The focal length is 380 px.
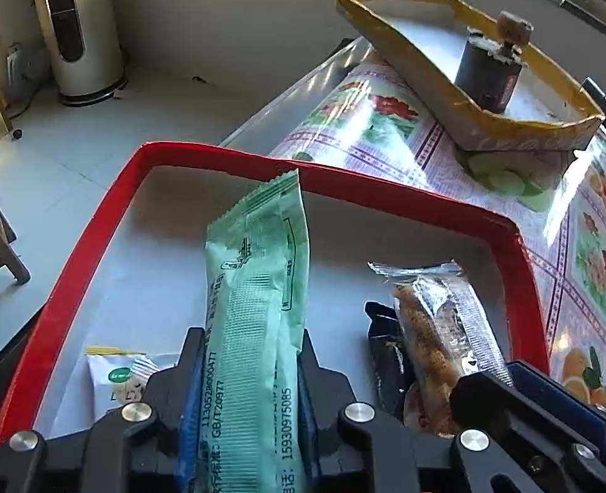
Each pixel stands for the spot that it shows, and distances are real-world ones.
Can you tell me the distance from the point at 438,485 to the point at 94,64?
1865mm

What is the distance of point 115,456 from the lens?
0.060 meters

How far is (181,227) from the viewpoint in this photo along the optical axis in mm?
156

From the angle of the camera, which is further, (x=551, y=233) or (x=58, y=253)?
(x=58, y=253)

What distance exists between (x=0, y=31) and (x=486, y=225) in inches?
79.23

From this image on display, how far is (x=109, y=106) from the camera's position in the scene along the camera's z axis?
1517 mm

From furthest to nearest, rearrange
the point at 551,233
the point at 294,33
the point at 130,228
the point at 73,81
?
the point at 73,81 → the point at 294,33 → the point at 551,233 → the point at 130,228

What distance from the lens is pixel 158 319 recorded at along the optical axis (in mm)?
135

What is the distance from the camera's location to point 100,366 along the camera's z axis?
4.70 inches

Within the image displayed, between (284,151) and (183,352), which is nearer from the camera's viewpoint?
(183,352)

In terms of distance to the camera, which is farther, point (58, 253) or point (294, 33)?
point (294, 33)

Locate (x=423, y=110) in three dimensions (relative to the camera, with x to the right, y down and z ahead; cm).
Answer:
(10.1, -10.9, 28.9)

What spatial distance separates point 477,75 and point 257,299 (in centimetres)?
30.1

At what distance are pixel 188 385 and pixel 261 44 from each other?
5.048 ft

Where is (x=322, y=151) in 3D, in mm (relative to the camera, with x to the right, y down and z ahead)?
(13, -60, 239)

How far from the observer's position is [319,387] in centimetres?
9.1

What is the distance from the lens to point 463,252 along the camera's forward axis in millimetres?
178

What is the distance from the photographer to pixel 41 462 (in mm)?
56

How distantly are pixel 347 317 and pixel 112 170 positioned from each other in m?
1.368

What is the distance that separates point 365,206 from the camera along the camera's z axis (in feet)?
0.583

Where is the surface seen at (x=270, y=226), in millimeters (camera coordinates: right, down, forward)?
(-10, -6, 116)

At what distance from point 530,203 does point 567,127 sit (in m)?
0.082

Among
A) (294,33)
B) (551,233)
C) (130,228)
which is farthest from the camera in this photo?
(294,33)
